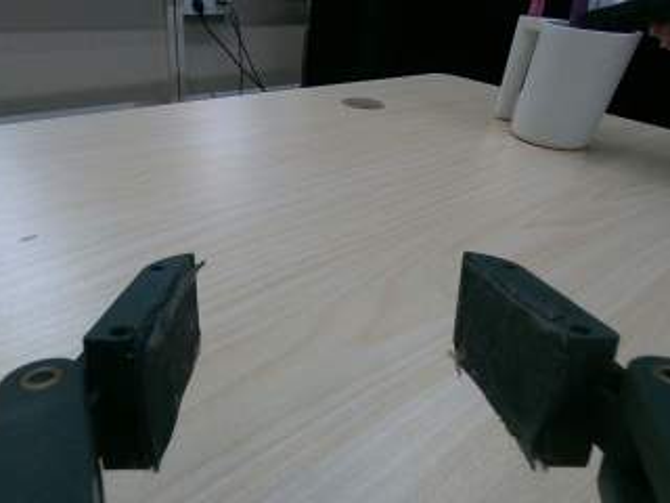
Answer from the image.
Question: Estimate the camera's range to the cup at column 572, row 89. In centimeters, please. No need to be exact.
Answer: 37

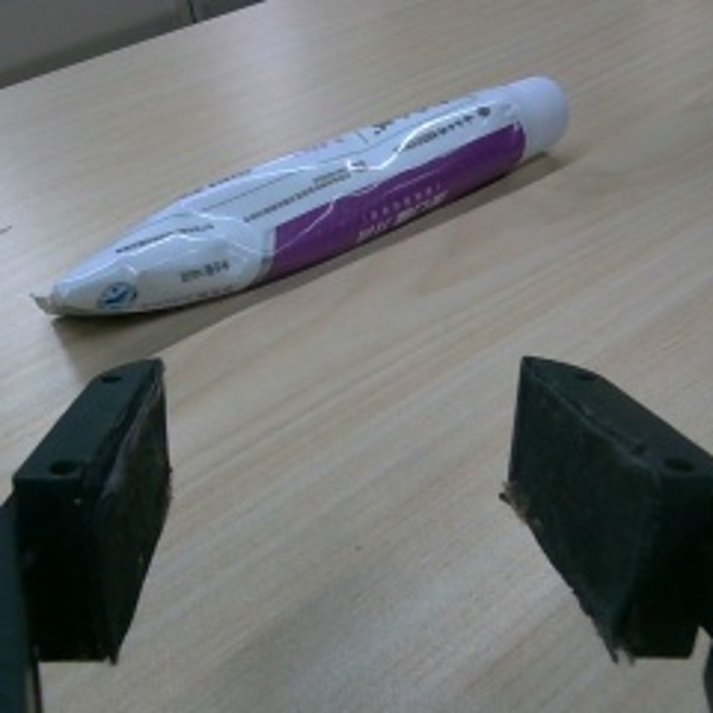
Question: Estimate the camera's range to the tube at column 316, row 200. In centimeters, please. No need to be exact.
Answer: 21

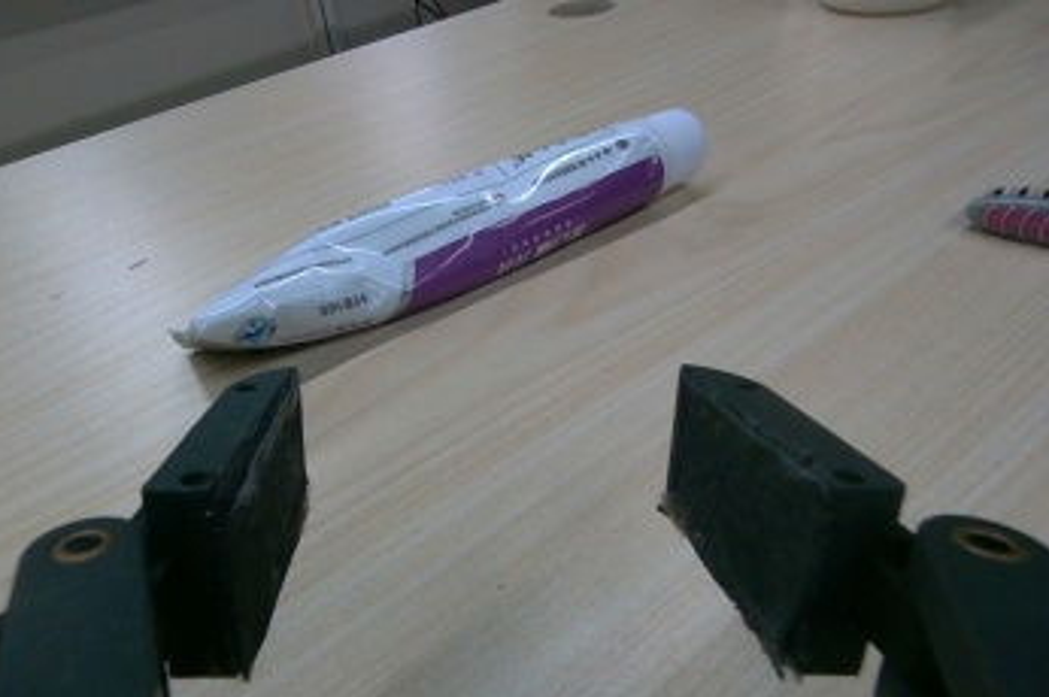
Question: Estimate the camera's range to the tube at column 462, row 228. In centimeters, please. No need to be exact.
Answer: 21

